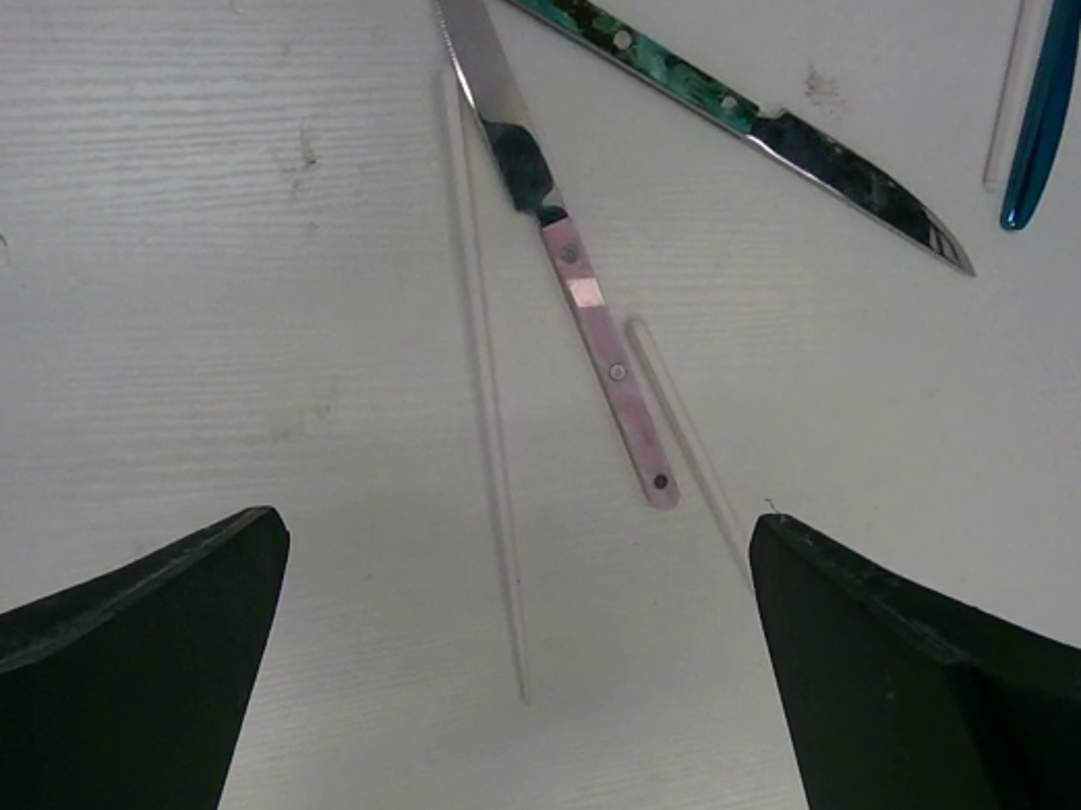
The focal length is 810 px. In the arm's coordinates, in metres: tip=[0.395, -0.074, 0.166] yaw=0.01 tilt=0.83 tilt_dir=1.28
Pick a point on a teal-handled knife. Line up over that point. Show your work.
Teal-handled knife: at (779, 133)
Spot straight below the gripper: (411, 443)
Offset right in the image ≈ 0.138 m
Offset up in the image ≈ 0.114 m
Image right, in the arm's axes = (cos(yaw), sin(yaw)) = (cos(0.01), sin(0.01)) = (1.000, 0.010)
Image up, in the arm's axes = (-sin(yaw), cos(yaw)) = (-0.010, 1.000)
Move = offset right × image right + offset up × image up = 0.138 × (1.000, 0.010) + 0.114 × (-0.010, 1.000) = (0.137, 0.115) m
Target = tip + move = (0.395, -0.074) + (0.137, 0.115) = (0.532, 0.041) m
Length of the move = √(0.137² + 0.115²) = 0.179 m
Lined up before moving (within 0.02 m)? 0.179 ≥ 0.02, so no
